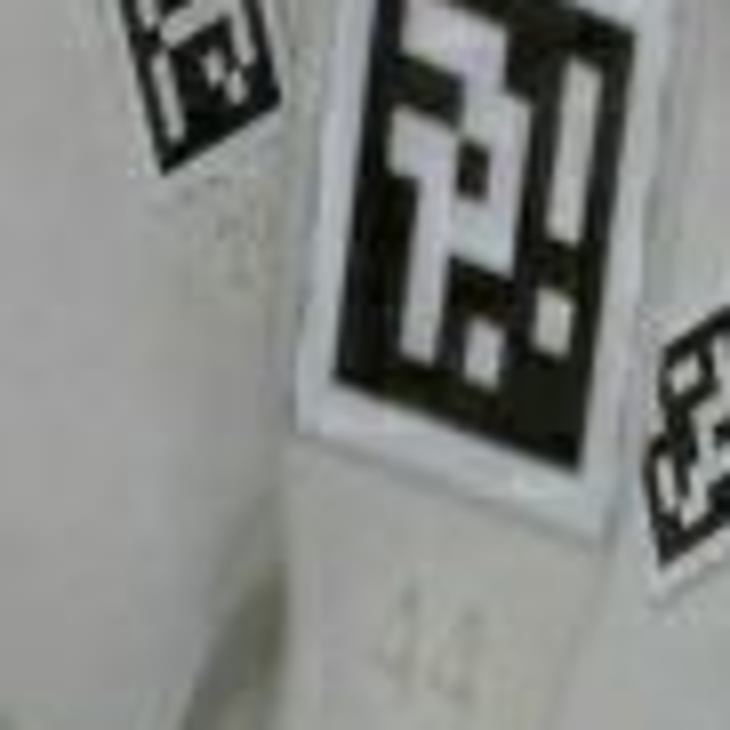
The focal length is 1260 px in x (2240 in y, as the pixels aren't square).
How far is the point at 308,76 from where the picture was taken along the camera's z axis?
0.314 ft

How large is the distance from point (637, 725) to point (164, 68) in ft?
0.320

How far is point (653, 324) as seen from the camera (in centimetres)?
9.7

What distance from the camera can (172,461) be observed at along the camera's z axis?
0.208 m

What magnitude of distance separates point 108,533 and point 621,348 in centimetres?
12.8

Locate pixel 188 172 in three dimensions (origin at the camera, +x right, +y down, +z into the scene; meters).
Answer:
(-0.027, -0.017, 0.206)

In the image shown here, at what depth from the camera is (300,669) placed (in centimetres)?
9.7

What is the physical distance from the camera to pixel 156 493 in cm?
20.8

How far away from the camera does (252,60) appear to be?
0.205 metres

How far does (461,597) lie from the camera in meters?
0.097

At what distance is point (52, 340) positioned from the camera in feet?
0.679

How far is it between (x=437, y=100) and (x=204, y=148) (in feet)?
0.374

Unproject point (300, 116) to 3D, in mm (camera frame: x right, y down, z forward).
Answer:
(-5, -10, 96)

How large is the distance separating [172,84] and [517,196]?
0.117 meters

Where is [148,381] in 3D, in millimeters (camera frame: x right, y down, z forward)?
(-34, 2, 207)

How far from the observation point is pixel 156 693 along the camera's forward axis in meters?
0.210

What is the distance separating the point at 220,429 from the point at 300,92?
0.115 m

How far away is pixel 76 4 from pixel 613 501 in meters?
0.129
